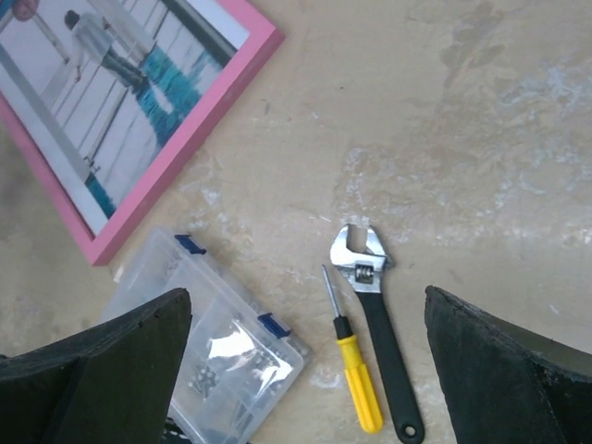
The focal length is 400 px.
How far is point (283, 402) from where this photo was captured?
37.9 centimetres

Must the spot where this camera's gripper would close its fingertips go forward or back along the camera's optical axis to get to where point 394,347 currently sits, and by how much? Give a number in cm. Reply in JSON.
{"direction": "forward", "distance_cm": 18.2}

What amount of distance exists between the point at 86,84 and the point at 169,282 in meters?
0.30

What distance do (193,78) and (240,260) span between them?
20.4 centimetres

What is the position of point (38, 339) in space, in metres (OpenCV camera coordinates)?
(-0.340, 0.156, 0.536)

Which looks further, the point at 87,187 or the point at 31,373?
the point at 87,187

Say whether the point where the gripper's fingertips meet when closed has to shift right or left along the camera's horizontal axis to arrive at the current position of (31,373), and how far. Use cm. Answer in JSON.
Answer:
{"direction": "left", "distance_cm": 4.8}

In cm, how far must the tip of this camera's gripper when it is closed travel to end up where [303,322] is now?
23.6

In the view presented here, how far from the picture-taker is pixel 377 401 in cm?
34.0

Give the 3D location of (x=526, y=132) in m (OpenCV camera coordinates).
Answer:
(0.179, -0.069, 0.303)

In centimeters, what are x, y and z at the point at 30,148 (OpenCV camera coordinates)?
(-35.1, -9.7, 54.1)

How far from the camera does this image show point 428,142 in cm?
33.5

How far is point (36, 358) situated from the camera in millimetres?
82

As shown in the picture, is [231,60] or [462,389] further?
[231,60]

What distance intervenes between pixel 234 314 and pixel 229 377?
0.06 metres

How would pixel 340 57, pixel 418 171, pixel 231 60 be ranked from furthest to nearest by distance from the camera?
pixel 231 60 > pixel 340 57 > pixel 418 171

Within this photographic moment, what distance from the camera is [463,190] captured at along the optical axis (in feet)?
1.05

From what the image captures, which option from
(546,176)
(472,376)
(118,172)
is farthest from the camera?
(118,172)

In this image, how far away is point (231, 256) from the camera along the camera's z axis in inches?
16.25

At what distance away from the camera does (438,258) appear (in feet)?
1.07

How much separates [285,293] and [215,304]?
65 mm

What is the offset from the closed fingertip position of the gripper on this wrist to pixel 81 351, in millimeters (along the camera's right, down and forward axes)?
(-48, -1, -63)

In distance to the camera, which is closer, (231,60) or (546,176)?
(546,176)

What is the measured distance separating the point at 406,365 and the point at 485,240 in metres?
0.12

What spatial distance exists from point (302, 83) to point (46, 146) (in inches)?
14.61

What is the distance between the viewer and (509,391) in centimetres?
8.2

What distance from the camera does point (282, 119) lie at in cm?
39.6
